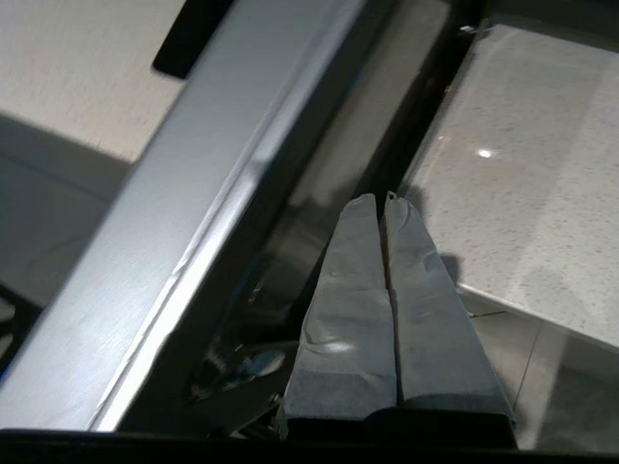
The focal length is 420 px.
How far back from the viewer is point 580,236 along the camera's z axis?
1.125 ft

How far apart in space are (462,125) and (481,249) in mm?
119

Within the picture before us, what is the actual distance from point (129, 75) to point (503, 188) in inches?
16.06

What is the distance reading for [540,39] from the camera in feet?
1.265

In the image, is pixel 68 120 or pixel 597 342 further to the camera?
pixel 68 120

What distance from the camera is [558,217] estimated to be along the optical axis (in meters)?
0.349

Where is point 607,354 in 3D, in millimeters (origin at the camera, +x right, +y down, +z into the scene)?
(255, 105, 337)

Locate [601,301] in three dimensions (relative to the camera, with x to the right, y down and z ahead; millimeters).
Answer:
(243, 58, 329)

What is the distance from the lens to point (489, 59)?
391mm

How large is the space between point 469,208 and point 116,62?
1.346 feet

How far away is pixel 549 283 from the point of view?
1.113 feet

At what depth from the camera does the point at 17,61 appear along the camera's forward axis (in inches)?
19.79

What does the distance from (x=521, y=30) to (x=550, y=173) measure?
0.486 feet

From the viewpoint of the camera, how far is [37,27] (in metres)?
0.509

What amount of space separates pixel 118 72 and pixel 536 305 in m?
0.484

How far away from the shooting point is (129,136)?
1.472 ft

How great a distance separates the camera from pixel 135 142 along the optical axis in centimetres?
44.6

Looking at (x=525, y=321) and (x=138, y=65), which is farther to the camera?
(x=138, y=65)

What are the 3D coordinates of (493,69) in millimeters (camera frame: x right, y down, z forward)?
(177, -157, 389)

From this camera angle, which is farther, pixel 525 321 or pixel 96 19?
pixel 96 19

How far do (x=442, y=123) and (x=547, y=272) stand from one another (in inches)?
6.48
